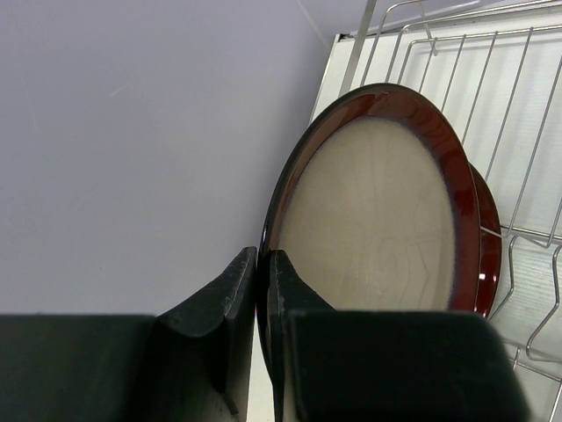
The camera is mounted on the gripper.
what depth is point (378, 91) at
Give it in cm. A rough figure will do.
Roughly 19 centimetres
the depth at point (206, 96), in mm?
Roughly 410 millimetres
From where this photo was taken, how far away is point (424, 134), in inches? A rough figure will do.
Roughly 9 inches
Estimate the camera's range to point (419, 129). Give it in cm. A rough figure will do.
Roughly 23 centimetres
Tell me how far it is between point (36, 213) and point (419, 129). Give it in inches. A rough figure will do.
Roughly 13 inches
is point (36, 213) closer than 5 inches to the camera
No
